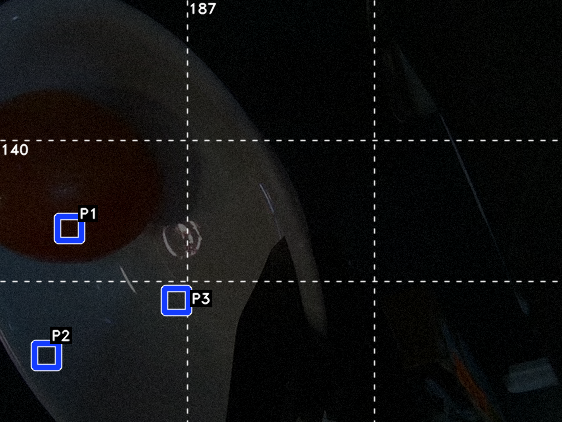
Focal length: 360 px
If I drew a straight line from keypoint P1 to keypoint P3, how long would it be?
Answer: About 6.2 centimetres
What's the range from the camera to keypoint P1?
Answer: About 10.4 centimetres
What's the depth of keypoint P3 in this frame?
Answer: About 15.3 centimetres
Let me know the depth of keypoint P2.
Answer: About 15.4 centimetres
